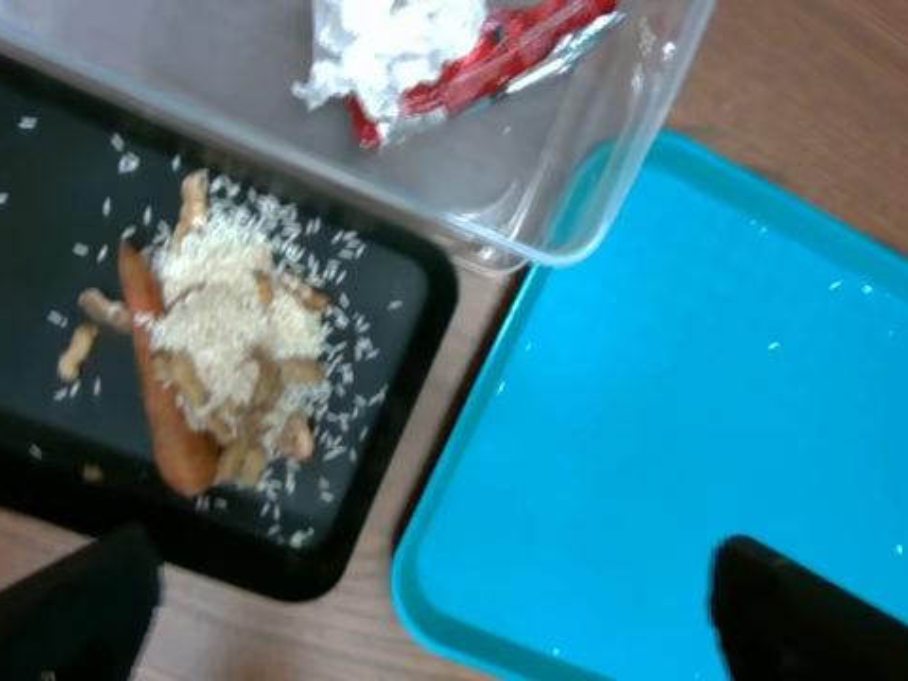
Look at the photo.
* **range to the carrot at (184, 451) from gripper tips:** 230 millimetres
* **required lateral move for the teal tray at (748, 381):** right
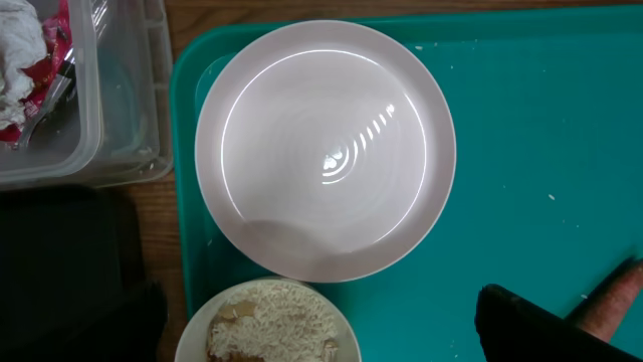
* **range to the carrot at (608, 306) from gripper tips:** 276 millimetres
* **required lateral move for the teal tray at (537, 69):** right
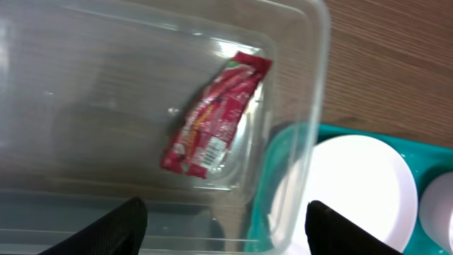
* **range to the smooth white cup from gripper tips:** 317 millimetres
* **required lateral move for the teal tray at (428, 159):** right
